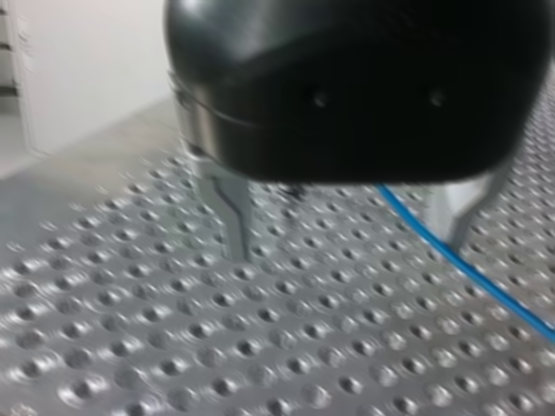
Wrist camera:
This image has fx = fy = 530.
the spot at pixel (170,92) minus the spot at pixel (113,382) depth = 125.0 cm
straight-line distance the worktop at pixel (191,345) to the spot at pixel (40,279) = 7.1 cm
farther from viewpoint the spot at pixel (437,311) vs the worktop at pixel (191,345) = the spot at pixel (437,311)
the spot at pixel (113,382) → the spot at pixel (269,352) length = 5.5 cm
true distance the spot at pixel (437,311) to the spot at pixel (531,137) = 27.4 cm
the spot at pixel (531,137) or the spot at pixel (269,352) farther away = the spot at pixel (531,137)
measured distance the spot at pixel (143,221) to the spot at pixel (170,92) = 122.6 cm
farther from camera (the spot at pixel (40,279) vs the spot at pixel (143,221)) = the spot at pixel (143,221)
